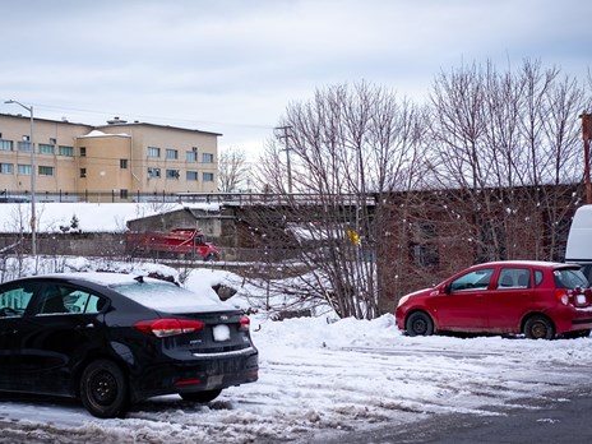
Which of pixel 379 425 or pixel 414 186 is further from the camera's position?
pixel 414 186

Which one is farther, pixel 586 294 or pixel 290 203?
pixel 290 203

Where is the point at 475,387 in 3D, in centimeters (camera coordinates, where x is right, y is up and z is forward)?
(232, -214, 1276)

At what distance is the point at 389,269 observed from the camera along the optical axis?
93.7 feet

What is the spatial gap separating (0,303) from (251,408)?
325 centimetres

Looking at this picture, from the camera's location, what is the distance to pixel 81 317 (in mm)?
10768

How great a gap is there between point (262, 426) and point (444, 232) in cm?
2157

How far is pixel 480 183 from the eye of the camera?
30.9 meters

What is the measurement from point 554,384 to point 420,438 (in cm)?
425

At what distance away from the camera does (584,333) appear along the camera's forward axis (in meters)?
18.9

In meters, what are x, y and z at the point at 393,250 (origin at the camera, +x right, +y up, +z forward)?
(2.89, -0.85, 29.17)

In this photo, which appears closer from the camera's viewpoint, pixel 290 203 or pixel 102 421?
pixel 102 421

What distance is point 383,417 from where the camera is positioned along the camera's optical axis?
416 inches

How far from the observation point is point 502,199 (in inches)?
1195

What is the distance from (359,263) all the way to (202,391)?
1790cm

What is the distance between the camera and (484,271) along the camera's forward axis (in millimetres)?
19405

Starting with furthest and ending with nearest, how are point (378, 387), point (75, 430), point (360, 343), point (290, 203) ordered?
point (290, 203), point (360, 343), point (378, 387), point (75, 430)

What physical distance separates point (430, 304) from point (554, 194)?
12.4 metres

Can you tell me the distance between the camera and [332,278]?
28.6m

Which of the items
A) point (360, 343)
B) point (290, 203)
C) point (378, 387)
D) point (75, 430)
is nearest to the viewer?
point (75, 430)

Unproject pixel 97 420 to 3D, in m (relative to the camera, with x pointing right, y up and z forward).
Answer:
(-2.07, -2.07, 10.20)

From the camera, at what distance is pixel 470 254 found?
30.5 metres

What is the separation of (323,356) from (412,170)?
46.4 ft
